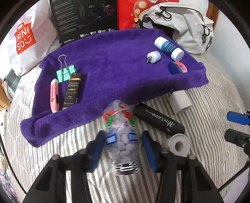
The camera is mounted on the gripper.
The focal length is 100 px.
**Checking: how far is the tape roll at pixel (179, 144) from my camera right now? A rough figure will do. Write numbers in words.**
Nine centimetres

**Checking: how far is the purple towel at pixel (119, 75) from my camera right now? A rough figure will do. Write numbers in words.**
Sixteen centimetres

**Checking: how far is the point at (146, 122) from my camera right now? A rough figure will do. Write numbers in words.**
Thirteen centimetres

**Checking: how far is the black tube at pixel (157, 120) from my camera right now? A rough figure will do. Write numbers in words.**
Twelve centimetres

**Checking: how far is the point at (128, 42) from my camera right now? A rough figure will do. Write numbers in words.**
Twenty-two centimetres

